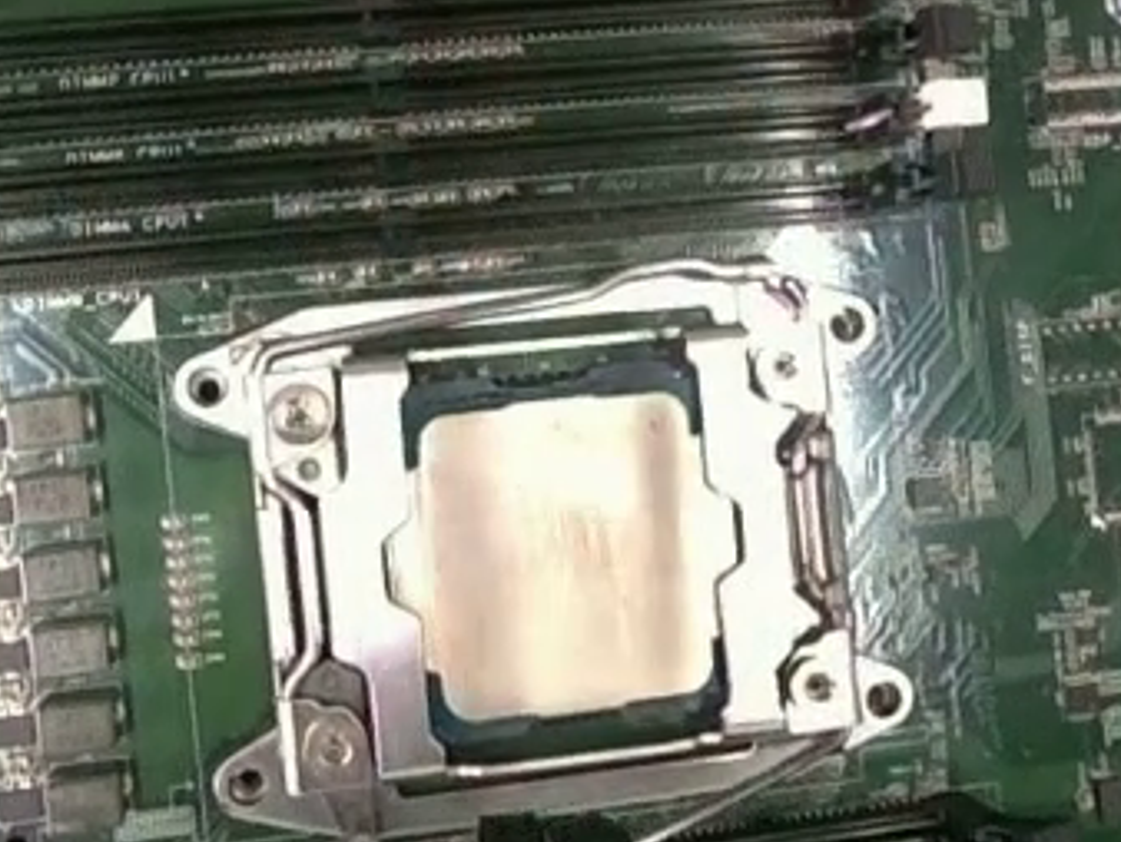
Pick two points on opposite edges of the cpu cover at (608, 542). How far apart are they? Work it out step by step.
True size ~ 8.2 cm
Edges: (266, 585), (838, 514)
Apparent size = sqrt((838 - 266)**2 + (585 - 514)**2) = 576 px
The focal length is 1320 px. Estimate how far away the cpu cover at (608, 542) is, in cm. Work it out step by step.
Distance = focal length * true size / apparent size = 1320 * 8.2 / 576 = 18.8 cm
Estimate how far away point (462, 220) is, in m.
0.188
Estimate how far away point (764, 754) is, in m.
0.191
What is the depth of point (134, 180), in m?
0.182
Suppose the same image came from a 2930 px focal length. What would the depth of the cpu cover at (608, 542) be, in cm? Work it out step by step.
Distance = focal length * true size / apparent size = 2930 * 8.2 / 576 = 41.7 cm
